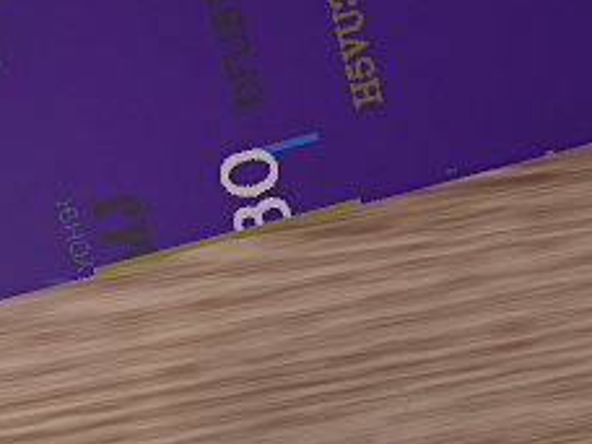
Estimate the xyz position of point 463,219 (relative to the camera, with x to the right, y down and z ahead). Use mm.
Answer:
(30, 0, 128)

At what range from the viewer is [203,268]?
13.0 cm

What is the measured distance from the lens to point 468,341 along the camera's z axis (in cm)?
13.1

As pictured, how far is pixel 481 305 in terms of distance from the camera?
0.427 feet

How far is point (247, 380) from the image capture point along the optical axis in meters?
0.133

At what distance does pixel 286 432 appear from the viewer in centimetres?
13.4

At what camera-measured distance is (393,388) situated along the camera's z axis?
0.133 meters

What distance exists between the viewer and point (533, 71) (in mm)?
90

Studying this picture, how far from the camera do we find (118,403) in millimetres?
134

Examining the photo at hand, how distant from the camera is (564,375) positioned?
132 millimetres
